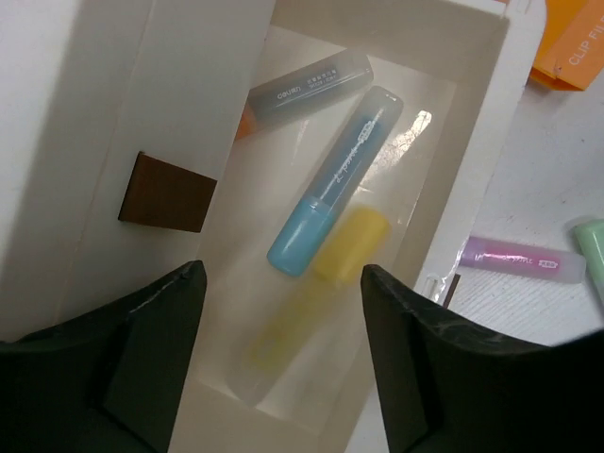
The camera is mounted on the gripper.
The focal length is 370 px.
**How far forward must the end effector still travel before its fingertips come level with the open drawer at (472, 123)? Roughly is fine.**
5cm

**Can you confirm the jaws are lined up with the open drawer at (472, 123) to within 4.5cm?**
no

